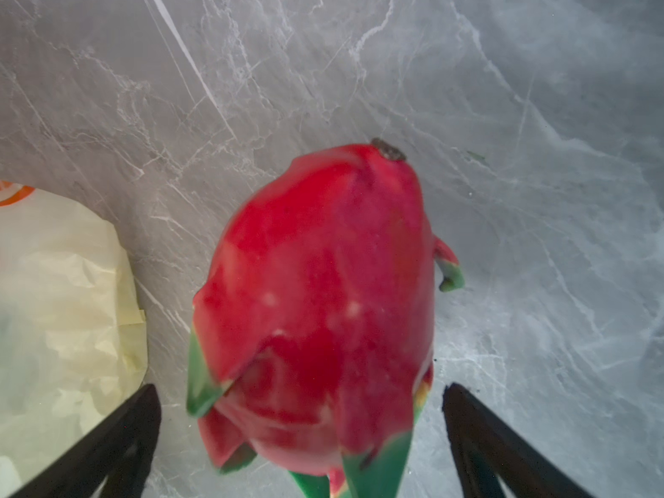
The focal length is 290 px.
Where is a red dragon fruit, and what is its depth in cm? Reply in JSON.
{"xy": [314, 329], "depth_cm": 7.5}
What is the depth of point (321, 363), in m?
0.075
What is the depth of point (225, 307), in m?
0.080
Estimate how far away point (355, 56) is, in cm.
16.1
